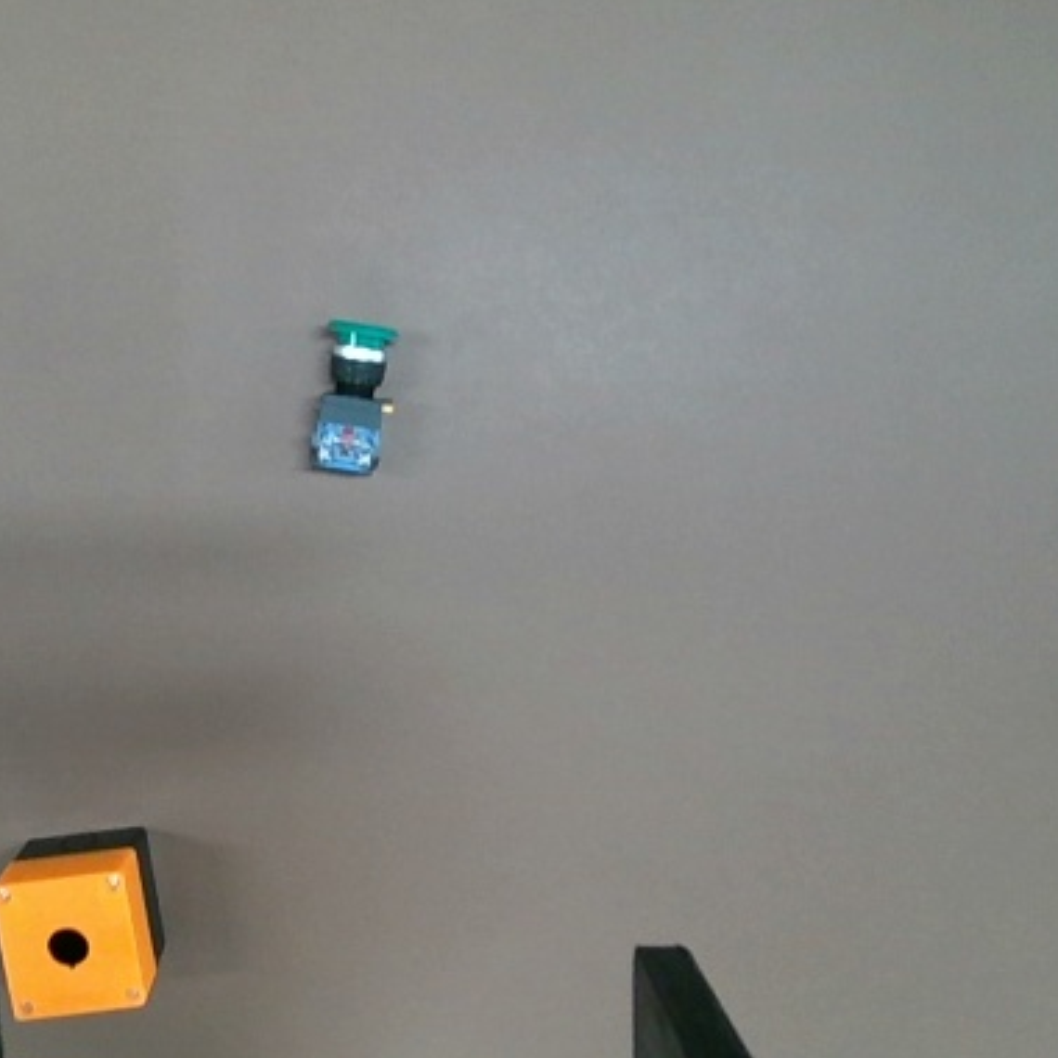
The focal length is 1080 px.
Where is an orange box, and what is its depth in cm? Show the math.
Position in the image: (76, 903)
Edge pixels: (66, 835), (88, 1012)
Size in pixels = sqrt((88 - 66)^2 + (1012 - 835)^2) = 178 px
Real size ≈ 9.7 cm
Depth = focal length * real size / size in pixels = 1080 * 9.7 / 178 = 58.9 cm
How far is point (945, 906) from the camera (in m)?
0.646
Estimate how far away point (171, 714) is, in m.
0.616
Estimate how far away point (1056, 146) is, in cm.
57.1
